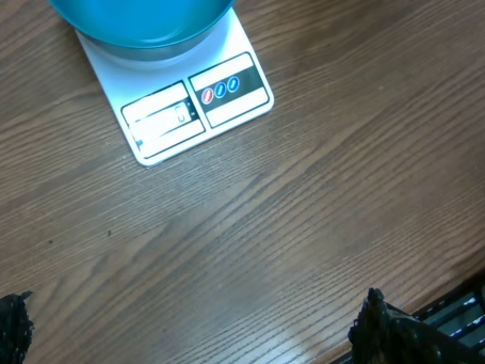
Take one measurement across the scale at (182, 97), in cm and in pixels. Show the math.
Actual span ≈ 15.2 cm
Edges: (109, 102), (246, 37)
Span in pixels = √((246 - 109)² + (102 - 37)²) = 152 px
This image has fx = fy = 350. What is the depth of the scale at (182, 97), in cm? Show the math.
Depth = focal length × actual span / span in pixels = 350 × 15.2 / 152 = 35.0 cm
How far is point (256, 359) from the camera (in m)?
0.346
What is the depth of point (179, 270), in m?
0.348
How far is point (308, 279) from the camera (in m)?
0.355
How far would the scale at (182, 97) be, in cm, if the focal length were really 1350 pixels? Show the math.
Depth = focal length × actual span / span in pixels = 1350 × 15.2 / 152 = 135.0 cm
